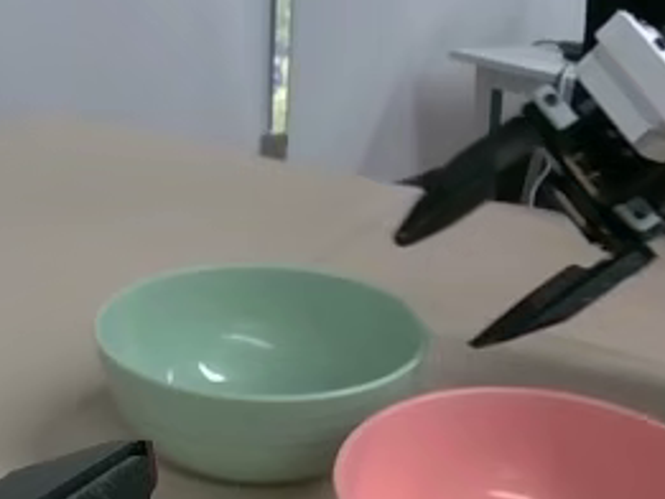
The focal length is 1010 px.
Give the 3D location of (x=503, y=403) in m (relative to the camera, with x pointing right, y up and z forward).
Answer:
(0.063, -0.057, 0.362)

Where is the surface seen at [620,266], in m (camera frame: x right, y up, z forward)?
(0.123, -0.007, 0.424)

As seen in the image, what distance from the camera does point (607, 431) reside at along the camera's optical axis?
351 mm

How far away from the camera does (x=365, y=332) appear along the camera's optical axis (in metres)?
0.444

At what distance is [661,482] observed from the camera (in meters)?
0.332

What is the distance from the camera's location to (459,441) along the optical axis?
0.357 m

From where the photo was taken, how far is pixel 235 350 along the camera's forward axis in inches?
18.48

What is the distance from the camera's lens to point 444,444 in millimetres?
354

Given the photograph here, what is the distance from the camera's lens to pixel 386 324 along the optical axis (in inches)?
17.12

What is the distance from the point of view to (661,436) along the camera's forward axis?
13.32 inches

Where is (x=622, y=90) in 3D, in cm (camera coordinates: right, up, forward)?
(11.3, 6.1, 39.5)

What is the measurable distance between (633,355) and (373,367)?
0.174 metres

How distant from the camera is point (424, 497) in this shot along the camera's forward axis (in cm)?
34.5
